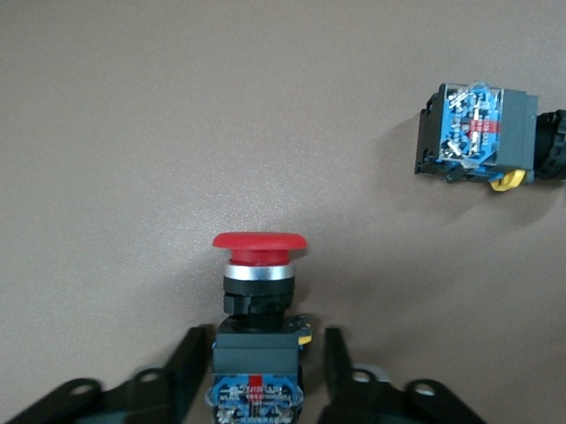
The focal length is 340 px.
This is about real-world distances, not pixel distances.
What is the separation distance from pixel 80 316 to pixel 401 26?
0.702ft

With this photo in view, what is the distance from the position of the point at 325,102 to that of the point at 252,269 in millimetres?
92

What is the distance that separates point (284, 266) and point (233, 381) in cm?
4.9

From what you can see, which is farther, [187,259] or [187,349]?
[187,259]

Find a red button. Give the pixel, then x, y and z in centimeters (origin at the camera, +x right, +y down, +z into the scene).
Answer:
[258,291], at (-1.1, 3.0, 13.7)

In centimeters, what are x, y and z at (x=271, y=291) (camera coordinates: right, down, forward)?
(-0.6, 3.1, 13.8)

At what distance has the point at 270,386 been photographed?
0.437 ft

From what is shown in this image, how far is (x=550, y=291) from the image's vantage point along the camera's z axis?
162mm

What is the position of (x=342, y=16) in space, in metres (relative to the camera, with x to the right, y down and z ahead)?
(0.029, -0.103, 0.175)

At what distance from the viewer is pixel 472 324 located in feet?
0.527

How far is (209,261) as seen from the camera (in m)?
0.164

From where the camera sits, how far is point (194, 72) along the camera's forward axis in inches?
6.80

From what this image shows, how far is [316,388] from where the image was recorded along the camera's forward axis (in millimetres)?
158

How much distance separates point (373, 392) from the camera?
0.106 metres

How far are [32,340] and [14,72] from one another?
133 millimetres

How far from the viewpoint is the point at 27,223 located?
0.165 meters
